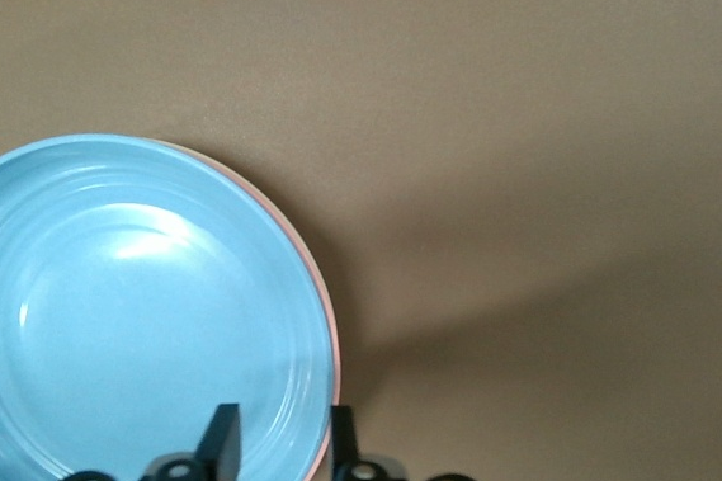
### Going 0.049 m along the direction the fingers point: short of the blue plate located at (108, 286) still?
Yes

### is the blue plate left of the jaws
Yes

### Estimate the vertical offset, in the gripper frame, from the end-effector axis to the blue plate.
About 0.038 m up.

